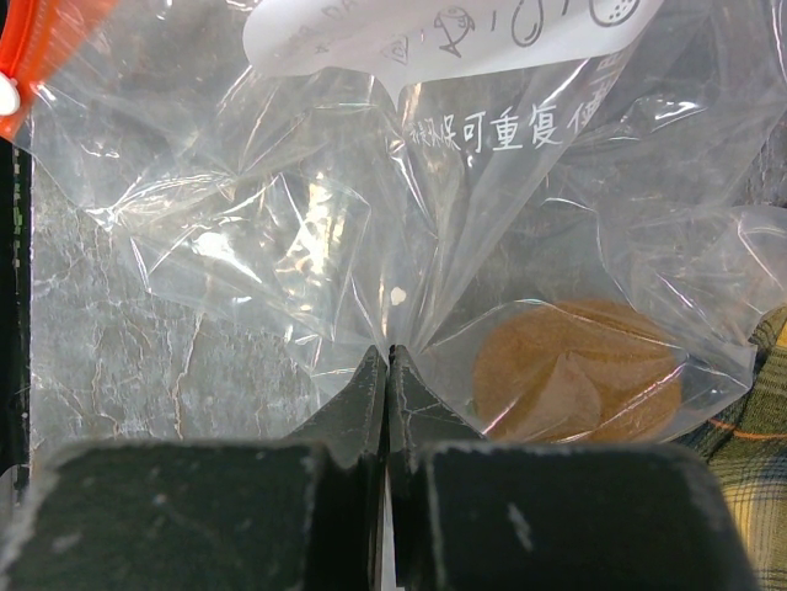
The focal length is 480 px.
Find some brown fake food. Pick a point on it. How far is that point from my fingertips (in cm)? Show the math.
Where the fingertips would meet: pixel (387, 351), depth ≈ 14.9 cm
Brown fake food: pixel (574, 369), depth ≈ 17.5 cm
Ahead = object depth − fingertip depth = 17.5 − 14.9 = 2.6 cm
Right of the fingertips ≈ 6.8 cm
Down from the fingertips ≈ 1.0 cm
Straight-line distance = √(ahead² + right² + down²) = √(2.6² + 6.8² + 1.0²) = 7.3 cm
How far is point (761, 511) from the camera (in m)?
0.205
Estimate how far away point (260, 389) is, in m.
0.203
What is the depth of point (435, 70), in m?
0.168
